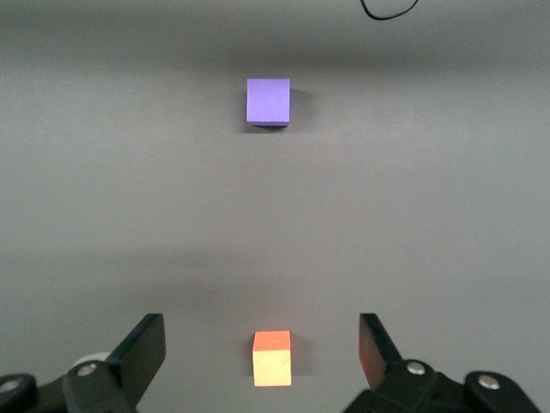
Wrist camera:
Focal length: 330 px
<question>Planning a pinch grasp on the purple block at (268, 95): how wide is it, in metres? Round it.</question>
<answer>Approximately 0.06 metres.</answer>
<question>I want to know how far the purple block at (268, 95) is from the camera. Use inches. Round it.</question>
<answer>Approximately 18 inches.</answer>
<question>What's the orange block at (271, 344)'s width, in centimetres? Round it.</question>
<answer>Approximately 6 centimetres.</answer>
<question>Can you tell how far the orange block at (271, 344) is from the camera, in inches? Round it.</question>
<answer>Approximately 22 inches.</answer>
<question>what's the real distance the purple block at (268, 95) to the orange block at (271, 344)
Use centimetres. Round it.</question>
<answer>Approximately 39 centimetres.</answer>
